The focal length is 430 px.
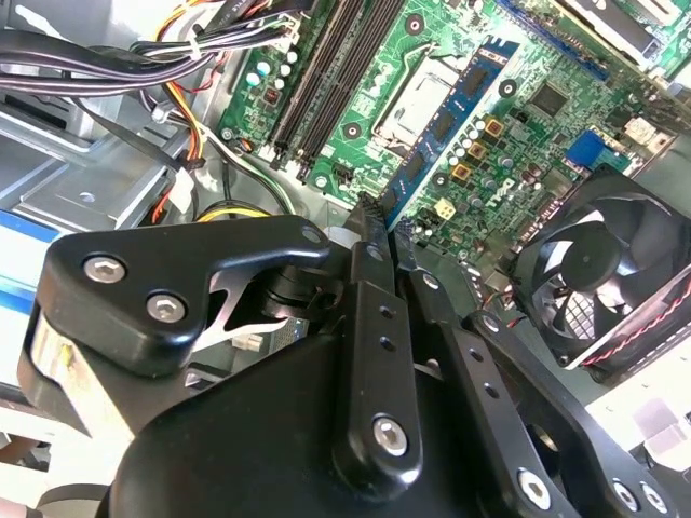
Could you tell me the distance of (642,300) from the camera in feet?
0.669

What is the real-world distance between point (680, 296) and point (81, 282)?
0.228 metres

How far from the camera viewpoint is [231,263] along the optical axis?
91 millimetres

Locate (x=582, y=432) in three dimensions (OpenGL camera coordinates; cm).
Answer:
(4.9, -3.6, -8.7)

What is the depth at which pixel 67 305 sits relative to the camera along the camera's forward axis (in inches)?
2.73

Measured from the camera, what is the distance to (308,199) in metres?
0.330

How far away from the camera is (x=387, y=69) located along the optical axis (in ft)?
0.883

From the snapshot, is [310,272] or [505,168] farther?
[505,168]

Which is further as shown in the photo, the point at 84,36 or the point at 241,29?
the point at 84,36

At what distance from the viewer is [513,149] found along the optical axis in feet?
0.989

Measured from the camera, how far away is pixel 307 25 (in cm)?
25.0

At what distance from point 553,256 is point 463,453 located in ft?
0.757

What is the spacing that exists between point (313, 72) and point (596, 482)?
0.825 ft

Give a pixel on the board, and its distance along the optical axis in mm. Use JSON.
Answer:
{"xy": [518, 140], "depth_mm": 298}

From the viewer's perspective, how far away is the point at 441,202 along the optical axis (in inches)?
12.56

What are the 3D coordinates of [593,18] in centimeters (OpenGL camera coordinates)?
(11.4, 10.9, -19.3)

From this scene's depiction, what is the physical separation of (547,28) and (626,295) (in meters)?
0.152

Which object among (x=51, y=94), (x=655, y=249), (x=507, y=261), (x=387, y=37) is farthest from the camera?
(x=507, y=261)

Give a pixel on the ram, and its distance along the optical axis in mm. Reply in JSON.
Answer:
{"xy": [448, 120], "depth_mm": 152}
